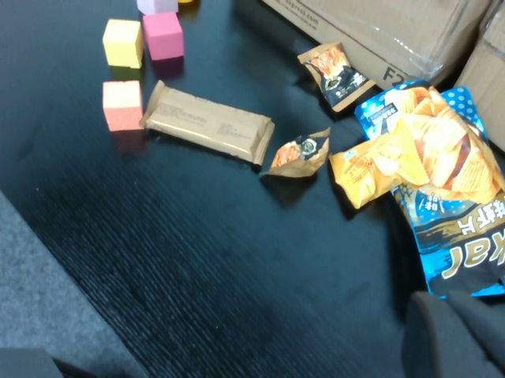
If my eyes are on the brown bar and I'm where the camera is, should I glance left or right to spot the yellow cube at pixel (x=124, y=40)?
(A) left
(B) right
A
If a gradient fades the image to black at its bottom edge, which of the yellow cube at pixel (x=124, y=40) or the brown bar would be dimmed more?
(A) the brown bar
(B) the yellow cube
A
If I crop a thin strip at a time from the left side, which of the brown bar or the yellow cube at pixel (x=124, y=40) stays in the picture longer?
(A) the yellow cube
(B) the brown bar
B
